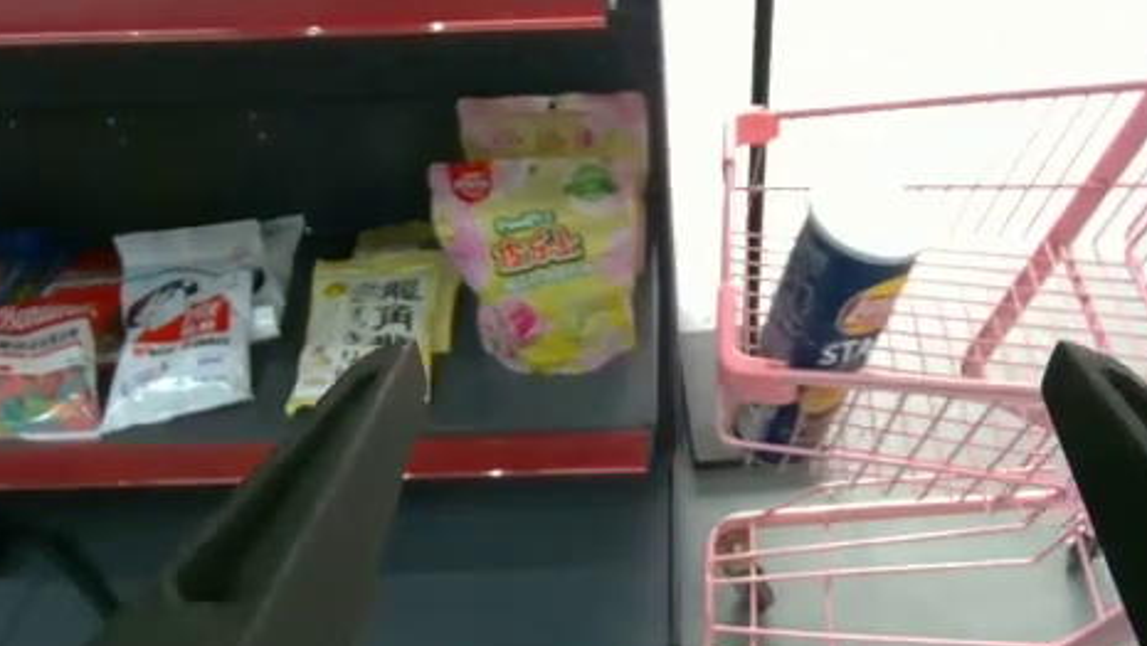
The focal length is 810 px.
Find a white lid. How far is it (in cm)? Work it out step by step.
Position in the image: (864, 213)
Endpoints: (815, 224), (918, 224)
Span in the image = 918 - 815 = 103 px
Physical span: about 5.5 cm
Distance = focal length * physical span / span in the image = 810 * 5.5 / 103 = 43.3 cm
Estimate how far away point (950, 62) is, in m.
2.227
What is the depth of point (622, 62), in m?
0.769
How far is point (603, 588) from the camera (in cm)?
105.7
